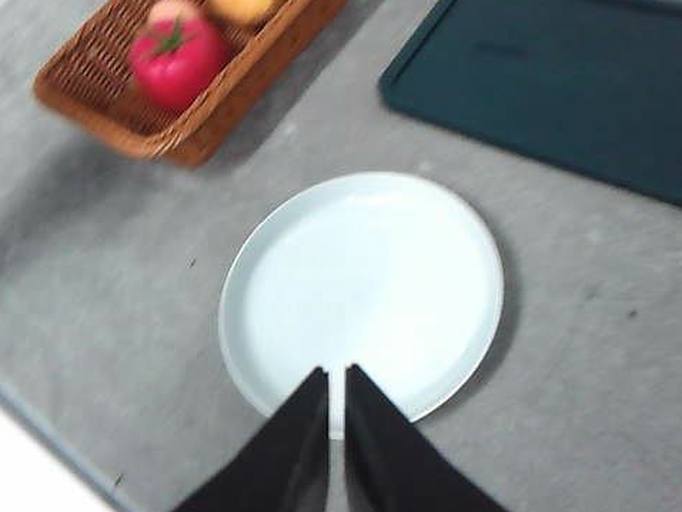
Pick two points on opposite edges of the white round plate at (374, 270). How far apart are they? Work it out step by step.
True span ≈ 18.5 cm
Opposite edges: (220, 335), (501, 269)
Span in the image = sqrt((501 - 220)^2 + (335 - 269)^2) = 289 px
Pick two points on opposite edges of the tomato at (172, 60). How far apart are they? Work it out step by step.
True span ≈ 8.0 cm
Opposite edges: (143, 90), (210, 23)
Span in the image = sqrt((210 - 143)^2 + (90 - 23)^2) = 95 px
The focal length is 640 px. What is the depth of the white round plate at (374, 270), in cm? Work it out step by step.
Distance = focal length * true span / span in the image = 640 * 18.5 / 289 = 41.0 cm
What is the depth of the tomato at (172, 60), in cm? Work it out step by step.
Distance = focal length * true span / span in the image = 640 * 8.0 / 95 = 53.9 cm
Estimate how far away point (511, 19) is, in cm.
50.7
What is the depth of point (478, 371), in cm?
37.5
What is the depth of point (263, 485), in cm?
8.0
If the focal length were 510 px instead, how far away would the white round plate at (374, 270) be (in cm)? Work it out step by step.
Distance = focal length * true span / span in the image = 510 * 18.5 / 289 = 32.6 cm
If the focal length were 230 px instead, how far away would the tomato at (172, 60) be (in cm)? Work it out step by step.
Distance = focal length * true span / span in the image = 230 * 8.0 / 95 = 19.4 cm
